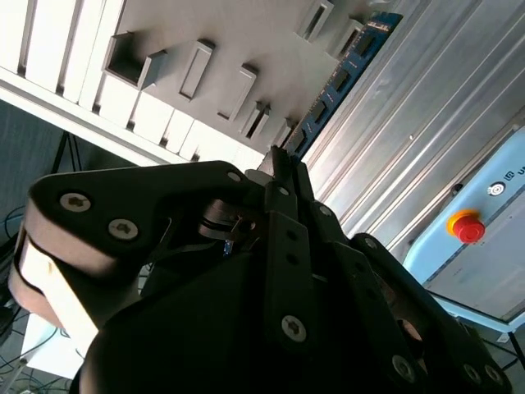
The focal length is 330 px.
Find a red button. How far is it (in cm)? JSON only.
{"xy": [469, 229], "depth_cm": 34.5}
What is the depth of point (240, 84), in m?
0.320
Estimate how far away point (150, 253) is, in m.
0.077
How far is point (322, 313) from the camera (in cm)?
8.5
